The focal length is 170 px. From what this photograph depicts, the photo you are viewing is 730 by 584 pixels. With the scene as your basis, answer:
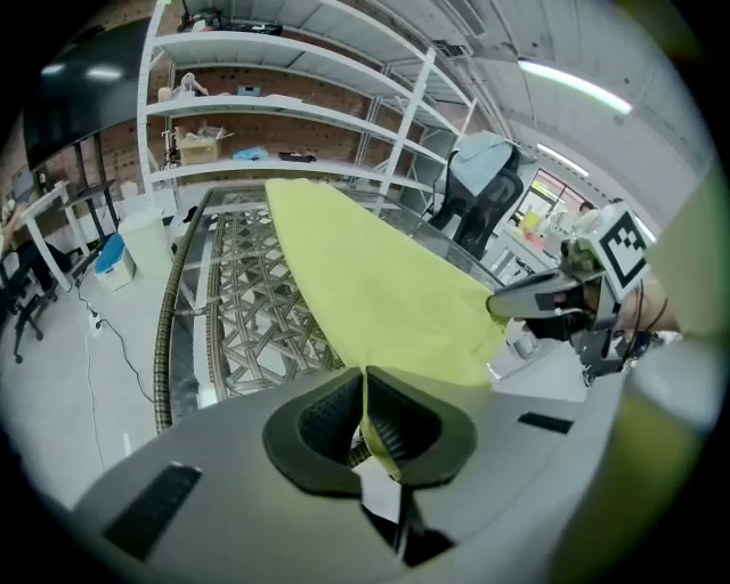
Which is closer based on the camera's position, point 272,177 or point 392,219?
point 392,219

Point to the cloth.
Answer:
(376, 285)

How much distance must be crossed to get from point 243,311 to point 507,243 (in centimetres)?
84.2

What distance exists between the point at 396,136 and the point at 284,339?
6.032 ft

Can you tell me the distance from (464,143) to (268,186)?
102.8 cm

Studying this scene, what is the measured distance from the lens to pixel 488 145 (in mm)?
603

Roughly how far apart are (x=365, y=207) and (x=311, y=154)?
1.665 meters

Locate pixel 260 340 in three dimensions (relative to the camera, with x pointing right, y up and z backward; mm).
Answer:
(-98, -53, -150)

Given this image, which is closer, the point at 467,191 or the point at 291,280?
the point at 291,280

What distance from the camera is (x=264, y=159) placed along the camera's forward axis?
947 millimetres

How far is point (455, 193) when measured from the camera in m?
0.955

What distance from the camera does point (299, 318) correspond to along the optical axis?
0.181 m

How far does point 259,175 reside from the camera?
1383 mm

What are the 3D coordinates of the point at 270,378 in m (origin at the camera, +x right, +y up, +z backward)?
(-0.078, -0.080, -0.129)

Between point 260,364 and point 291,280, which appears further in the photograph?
point 291,280

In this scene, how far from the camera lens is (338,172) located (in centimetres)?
127.6

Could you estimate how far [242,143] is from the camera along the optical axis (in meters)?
1.098

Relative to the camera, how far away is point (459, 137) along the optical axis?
1.608 m
